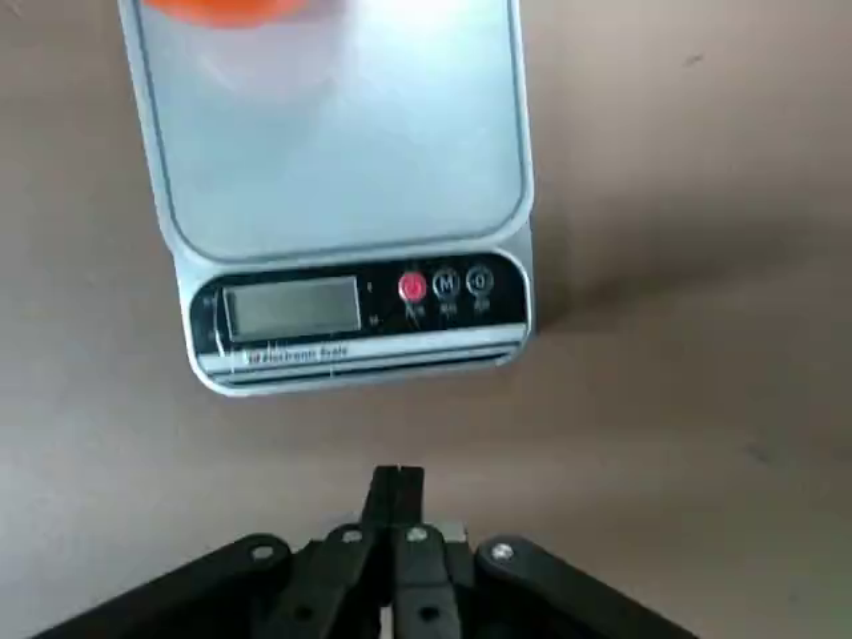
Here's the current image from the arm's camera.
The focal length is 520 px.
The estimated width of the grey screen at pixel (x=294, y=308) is 2.4 cm.
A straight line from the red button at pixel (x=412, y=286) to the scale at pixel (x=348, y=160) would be 5.7 cm long.
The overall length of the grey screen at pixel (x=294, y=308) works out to 5.4 cm.
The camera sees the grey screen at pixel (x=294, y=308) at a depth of 21.7 cm.
